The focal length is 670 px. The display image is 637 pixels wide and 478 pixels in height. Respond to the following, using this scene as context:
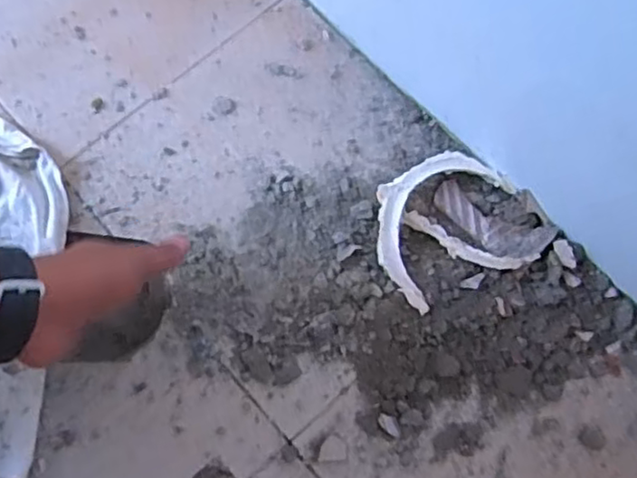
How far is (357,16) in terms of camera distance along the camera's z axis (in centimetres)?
59.3

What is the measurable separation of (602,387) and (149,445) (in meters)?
0.371

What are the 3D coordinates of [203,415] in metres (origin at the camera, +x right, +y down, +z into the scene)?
(-0.092, 0.140, 0.533)

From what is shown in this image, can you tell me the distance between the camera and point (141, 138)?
0.583 metres

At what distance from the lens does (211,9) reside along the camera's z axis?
0.624 metres

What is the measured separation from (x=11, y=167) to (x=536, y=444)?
488 millimetres

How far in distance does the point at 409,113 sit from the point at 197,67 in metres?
0.196

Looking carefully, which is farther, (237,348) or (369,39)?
(369,39)

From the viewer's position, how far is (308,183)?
583 millimetres

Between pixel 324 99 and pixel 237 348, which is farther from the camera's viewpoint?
pixel 324 99

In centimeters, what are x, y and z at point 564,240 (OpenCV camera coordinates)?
(20.6, 0.1, 56.2)

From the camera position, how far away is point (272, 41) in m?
0.618

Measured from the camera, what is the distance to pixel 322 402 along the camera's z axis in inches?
21.22

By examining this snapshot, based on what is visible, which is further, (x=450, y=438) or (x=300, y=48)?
(x=300, y=48)

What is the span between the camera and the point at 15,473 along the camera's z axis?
19.67 inches

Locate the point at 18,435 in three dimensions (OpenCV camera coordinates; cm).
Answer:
(-22.8, 15.0, 51.1)

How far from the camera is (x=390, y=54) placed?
59.7cm

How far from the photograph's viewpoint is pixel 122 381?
0.532 meters

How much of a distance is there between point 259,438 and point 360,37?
0.358m

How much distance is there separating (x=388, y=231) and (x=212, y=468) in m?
0.234

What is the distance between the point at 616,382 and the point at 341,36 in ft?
1.273
